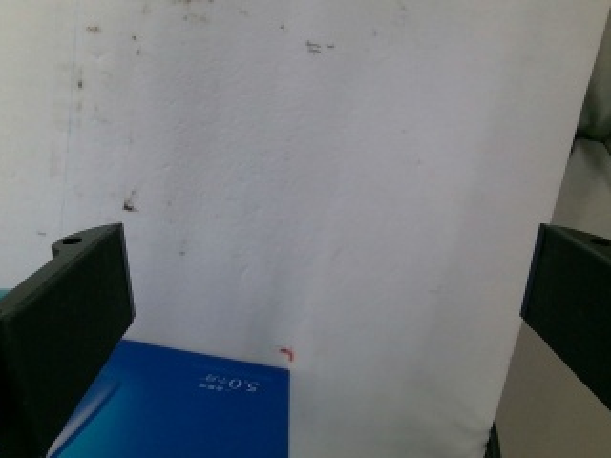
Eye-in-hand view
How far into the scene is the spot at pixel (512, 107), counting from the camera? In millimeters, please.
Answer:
247 millimeters
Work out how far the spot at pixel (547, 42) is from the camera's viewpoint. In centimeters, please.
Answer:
24.2 centimeters
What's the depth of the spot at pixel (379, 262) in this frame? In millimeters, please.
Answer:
260 millimeters
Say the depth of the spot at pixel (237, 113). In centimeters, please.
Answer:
24.2 centimeters
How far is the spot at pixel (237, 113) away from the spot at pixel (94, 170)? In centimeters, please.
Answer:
9.3 centimeters
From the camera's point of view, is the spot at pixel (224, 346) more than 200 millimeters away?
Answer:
yes
